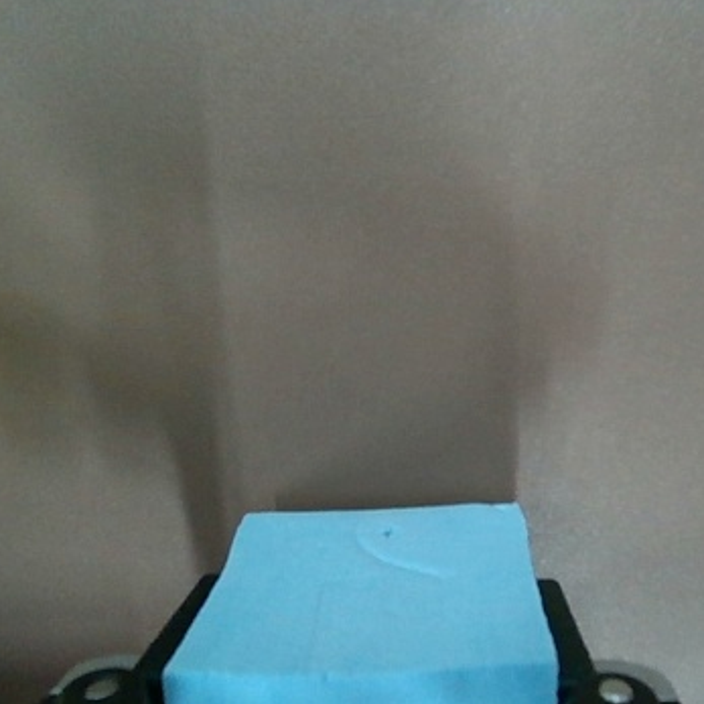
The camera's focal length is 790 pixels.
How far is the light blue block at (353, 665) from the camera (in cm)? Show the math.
Real span ≈ 5.8 cm
Endpoints: (169, 665), (556, 665)
Span in pixels = 556 - 169 = 387 px
Distance = focal length × real span / span in pixels = 790 × 5.8 / 387 = 11.8 cm
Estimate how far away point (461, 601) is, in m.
0.132
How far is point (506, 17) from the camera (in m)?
0.146
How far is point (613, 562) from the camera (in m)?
0.178
